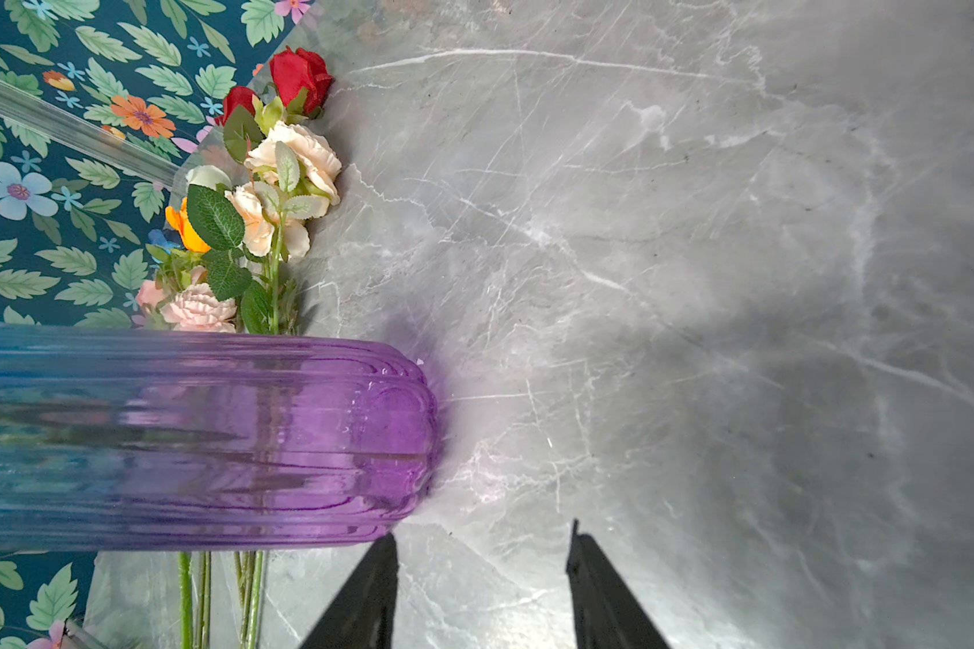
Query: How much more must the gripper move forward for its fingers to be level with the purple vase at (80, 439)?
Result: 5.8 centimetres
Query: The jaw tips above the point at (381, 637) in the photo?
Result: yes
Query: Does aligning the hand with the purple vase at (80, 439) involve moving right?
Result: no
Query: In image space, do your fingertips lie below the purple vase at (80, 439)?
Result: yes
